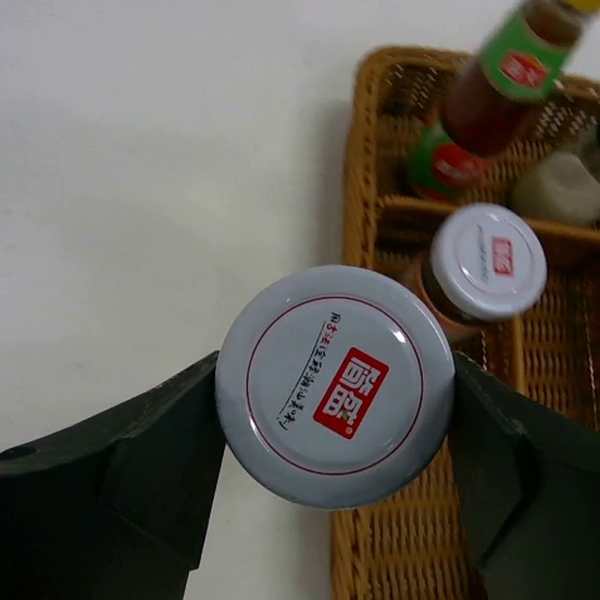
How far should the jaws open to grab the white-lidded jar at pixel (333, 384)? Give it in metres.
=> 0.059 metres
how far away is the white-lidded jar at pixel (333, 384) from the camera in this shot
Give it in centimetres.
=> 12.4 centimetres
